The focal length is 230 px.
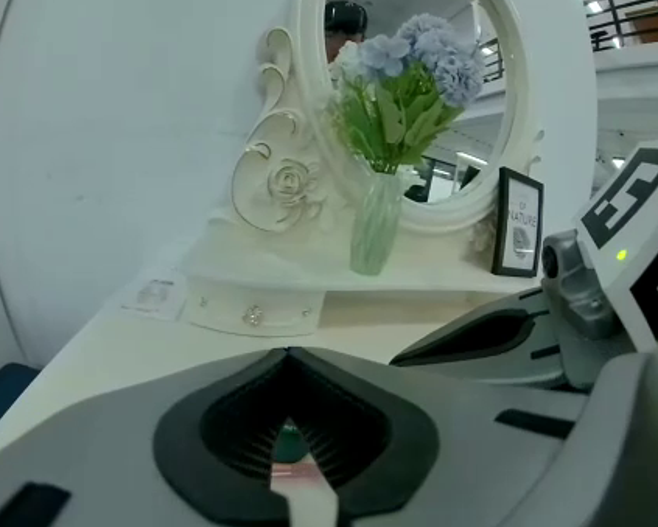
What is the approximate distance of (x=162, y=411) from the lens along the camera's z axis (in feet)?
0.18

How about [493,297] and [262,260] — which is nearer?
[262,260]

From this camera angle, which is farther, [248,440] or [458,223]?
[458,223]

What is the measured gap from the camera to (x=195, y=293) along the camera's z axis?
0.25m

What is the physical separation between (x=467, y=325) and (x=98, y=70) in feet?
2.01

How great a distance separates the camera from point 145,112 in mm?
267

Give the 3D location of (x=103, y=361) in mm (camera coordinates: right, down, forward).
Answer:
(-224, 111, 168)

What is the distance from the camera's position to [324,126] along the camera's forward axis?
305 mm

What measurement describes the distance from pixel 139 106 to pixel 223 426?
1.518 feet

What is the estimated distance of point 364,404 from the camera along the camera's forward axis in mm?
71

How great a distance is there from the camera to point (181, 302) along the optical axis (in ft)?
0.97

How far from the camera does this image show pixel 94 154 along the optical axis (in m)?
0.26

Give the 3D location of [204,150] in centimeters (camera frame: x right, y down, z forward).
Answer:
(-19.9, -18.6, 32.1)

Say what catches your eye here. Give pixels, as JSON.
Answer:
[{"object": "oval mirror", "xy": [417, 76]}]

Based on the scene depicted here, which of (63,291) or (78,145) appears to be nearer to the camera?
(78,145)

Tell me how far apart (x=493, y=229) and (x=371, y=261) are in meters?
0.35

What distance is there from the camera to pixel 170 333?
240 mm

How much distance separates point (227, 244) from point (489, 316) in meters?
0.32
